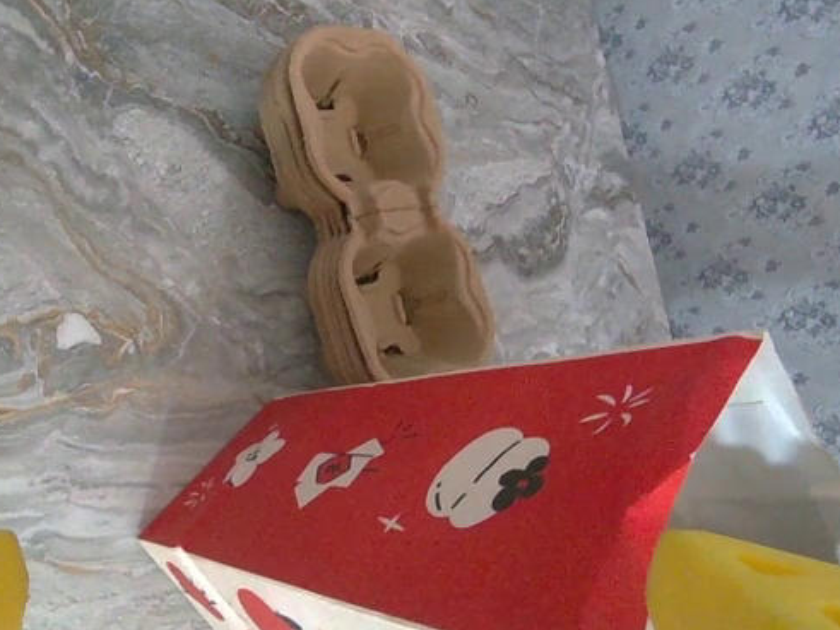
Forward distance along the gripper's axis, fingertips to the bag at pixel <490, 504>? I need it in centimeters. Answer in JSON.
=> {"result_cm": 7.7}
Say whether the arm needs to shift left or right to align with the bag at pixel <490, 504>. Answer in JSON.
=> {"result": "right"}
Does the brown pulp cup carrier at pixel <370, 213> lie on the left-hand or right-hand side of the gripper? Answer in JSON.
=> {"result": "right"}
